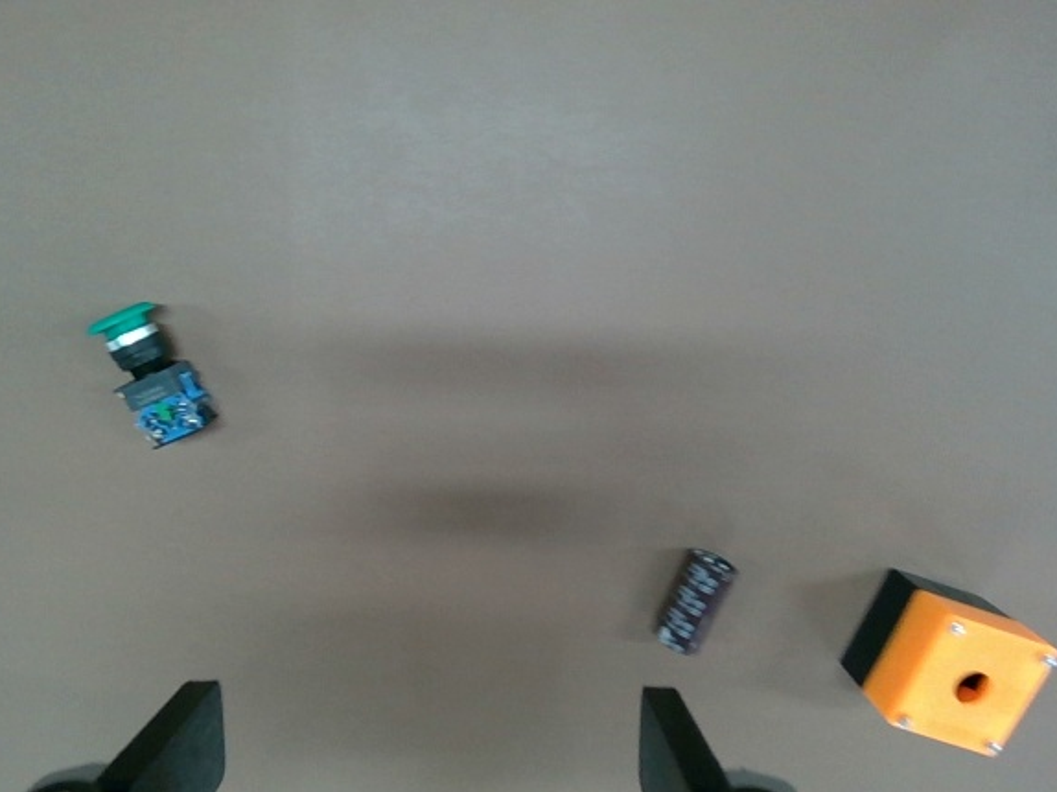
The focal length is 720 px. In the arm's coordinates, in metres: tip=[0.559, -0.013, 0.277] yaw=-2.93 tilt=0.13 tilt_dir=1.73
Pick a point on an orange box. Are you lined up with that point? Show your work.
Orange box: at (954, 687)
Where the gripper would land: (465, 430)
Offset right in the image ≈ 0.287 m
Offset up in the image ≈ -0.144 m
Image right, in the arm's axes = (cos(yaw), sin(yaw)) = (cos(-2.93), sin(-2.93)) = (-0.978, -0.210)
Image up, in the arm's axes = (-sin(yaw), cos(yaw)) = (0.210, -0.978)
Move = offset right · image right + offset up · image up = 0.287 · (-0.978, -0.210) + (-0.144) · (0.210, -0.978) = (-0.311, 0.081) m
New position = tip + move = (0.559, -0.013) + (-0.311, 0.081) = (0.248, 0.068) m
Length of the move = √((-0.311)² + 0.081²) = 0.321 m
Lined up (within 0.02 m)? 0.321 ≥ 0.02, so no
